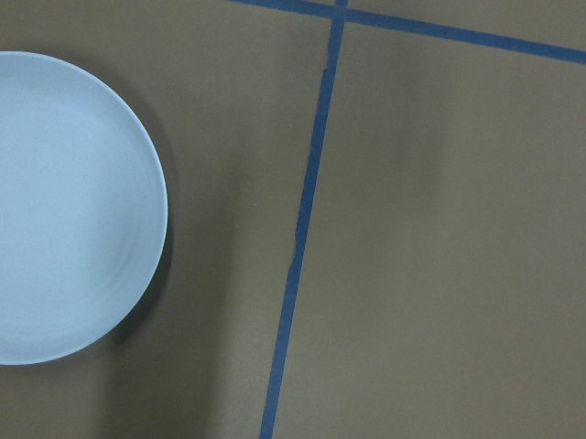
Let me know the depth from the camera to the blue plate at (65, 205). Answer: 33.1 centimetres
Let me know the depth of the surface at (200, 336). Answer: 33.8 centimetres
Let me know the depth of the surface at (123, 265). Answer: 32.9 centimetres
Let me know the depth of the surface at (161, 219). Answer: 31.6 centimetres
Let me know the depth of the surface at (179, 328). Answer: 33.8 centimetres
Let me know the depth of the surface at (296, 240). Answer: 33.7 centimetres
